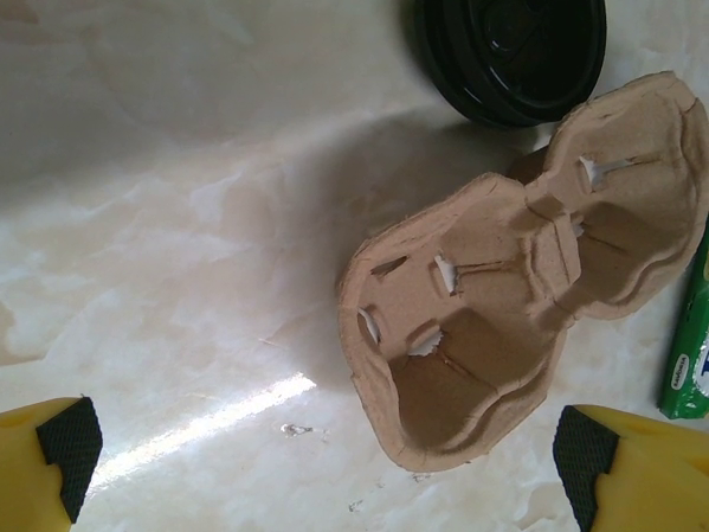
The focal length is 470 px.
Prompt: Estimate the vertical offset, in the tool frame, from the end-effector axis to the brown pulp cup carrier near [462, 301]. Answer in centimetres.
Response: down by 4.9

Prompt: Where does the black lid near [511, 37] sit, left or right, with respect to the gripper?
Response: right

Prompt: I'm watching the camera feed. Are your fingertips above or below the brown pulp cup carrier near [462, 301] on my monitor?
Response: below

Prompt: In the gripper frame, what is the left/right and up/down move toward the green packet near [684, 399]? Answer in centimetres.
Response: right by 23.1, down by 14.3

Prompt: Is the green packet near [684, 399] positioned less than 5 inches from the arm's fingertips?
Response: nope

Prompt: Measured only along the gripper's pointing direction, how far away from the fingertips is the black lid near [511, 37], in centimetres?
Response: 15.4

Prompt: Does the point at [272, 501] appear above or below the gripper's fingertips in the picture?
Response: below

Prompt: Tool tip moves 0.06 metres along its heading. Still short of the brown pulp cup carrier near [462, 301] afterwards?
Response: yep

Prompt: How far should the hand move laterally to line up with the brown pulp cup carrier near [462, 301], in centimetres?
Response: right by 6.7

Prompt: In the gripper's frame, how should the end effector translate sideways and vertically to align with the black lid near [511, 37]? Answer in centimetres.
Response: right by 8.0, up by 6.9

